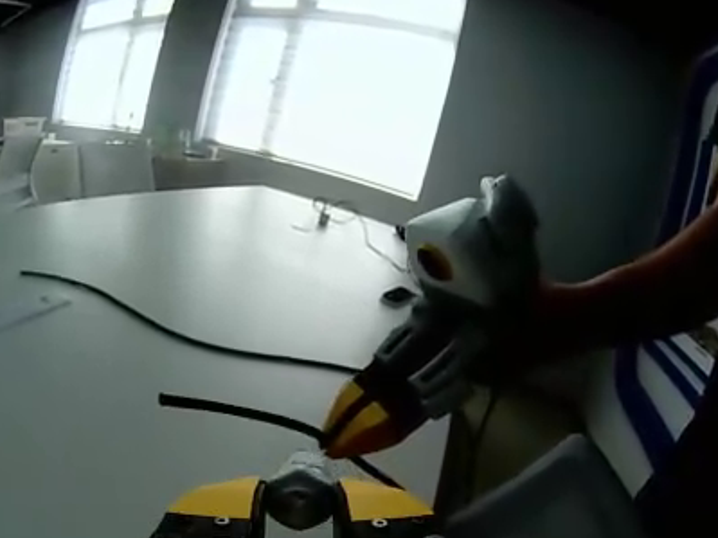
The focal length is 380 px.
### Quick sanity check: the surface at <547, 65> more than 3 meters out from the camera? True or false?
False

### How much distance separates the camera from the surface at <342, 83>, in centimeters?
246.9 centimeters

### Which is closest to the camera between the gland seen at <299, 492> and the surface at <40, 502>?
The gland seen at <299, 492>

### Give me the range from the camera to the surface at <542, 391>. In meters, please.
2.320 meters

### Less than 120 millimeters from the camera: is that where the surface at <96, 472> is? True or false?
False

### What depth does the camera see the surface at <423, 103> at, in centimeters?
233.4 centimeters

